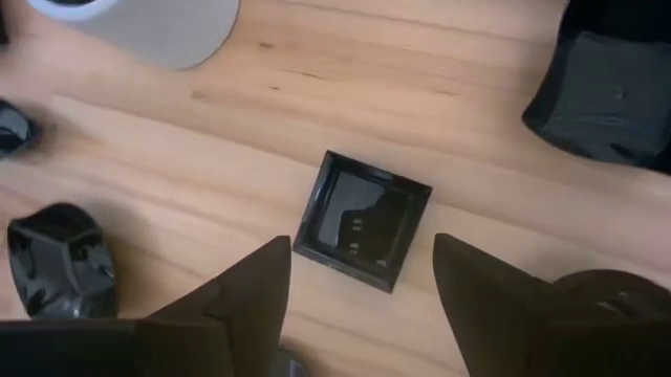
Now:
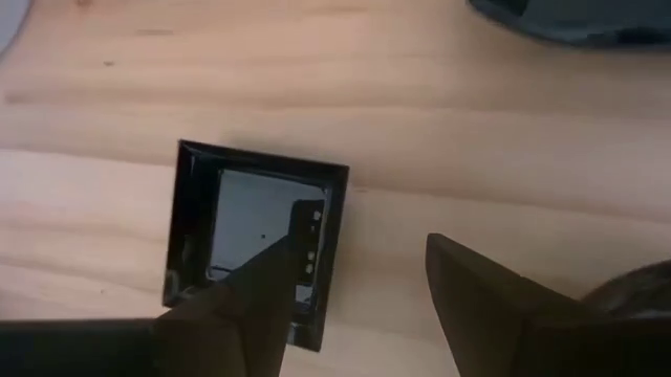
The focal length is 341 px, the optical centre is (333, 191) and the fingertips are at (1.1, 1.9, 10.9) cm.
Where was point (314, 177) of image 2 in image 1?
[405, 189]
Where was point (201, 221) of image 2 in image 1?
[322, 203]
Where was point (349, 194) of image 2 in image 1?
[428, 204]
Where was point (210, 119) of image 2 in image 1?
[342, 139]
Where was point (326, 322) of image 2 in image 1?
[398, 278]
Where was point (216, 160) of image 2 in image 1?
[340, 165]
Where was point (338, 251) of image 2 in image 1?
[415, 238]
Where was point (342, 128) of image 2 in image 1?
[431, 163]
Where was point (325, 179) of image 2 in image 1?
[412, 192]
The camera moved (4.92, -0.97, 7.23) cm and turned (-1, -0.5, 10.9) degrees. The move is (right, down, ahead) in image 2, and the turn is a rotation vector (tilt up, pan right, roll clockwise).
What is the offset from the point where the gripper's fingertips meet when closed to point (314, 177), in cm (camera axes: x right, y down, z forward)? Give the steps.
Match in image 1: (405, 189)
Lens distortion: small
Corrected for the turn = (405, 189) rotated by (1, 0.5, -10.9) degrees = (406, 169)
Shift in x = 406 - 314 = 92 px
Pixels from centre = 406 - 333 = 73 px
Depth = (focal length * move right - pixels from centre * move ahead) / shift = (341 * 4.92 - 73 * 7.23) / 92 = (1677.72 - 527.79) / 92 = 1149.93 / 92 = 12.5 cm
Right of the camera = (x - centre x) * depth / focal length = (314 - 333) * 12.5 / 341 = -0.7 cm
Down from the camera = (y - centre y) * depth / focal length = (177 - 191) * 12.5 / 341 = -0.5 cm
Offset = (right, down, depth) - fingertips = (-0.7, -0.5, 12.5) - (1.1, 1.9, 10.9) = (-1.8, -2.4, 1.6) cm
Is that point where the fingertips would close? no
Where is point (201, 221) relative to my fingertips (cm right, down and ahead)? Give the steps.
Match in image 1: (322, 203)
Lens distortion: small
Corrected for the turn = (322, 203) rotated by (1, 0.5, -10.9) degrees = (327, 199)
Shift in x = 327 - 201 = 126 px
Pixels from centre = 327 - 333 = -6 px
Depth = (focal length * move right - pixels from centre * move ahead) / shift = (341 * 4.92 - (-6) * 7.23) / 126 = (1677.72 - (-43.38)) / 126 = 1721.1 / 126 = 13.7 cm
Right of the camera = (x - centre x) * depth / focal length = (201 - 333) * 13.7 / 341 = -5.3 cm
Down from the camera = (y - centre y) * depth / focal length = (221 - 191) * 13.7 / 341 = 1.2 cm
Offset = (right, down, depth) - fingertips = (-5.3, 1.2, 13.7) - (1.1, 1.9, 10.9) = (-6.4, -0.7, 2.8) cm
Is that point where the fingertips would close? no
